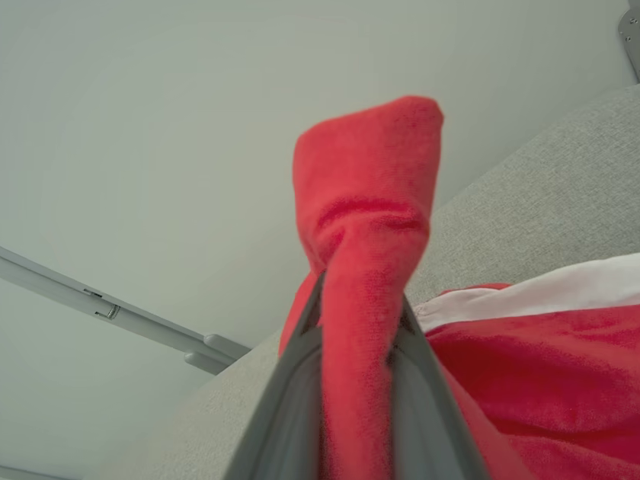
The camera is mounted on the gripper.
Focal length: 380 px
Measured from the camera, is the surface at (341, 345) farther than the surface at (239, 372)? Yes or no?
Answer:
no
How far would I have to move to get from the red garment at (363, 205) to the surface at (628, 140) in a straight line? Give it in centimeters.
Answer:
23.7 centimetres
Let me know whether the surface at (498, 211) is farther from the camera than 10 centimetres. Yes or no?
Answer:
yes
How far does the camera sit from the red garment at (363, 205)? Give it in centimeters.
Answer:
9.1 centimetres
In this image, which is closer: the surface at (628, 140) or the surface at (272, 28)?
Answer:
the surface at (628, 140)
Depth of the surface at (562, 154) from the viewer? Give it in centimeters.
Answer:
25.4 centimetres
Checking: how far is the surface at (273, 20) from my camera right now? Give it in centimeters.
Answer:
41.0 centimetres
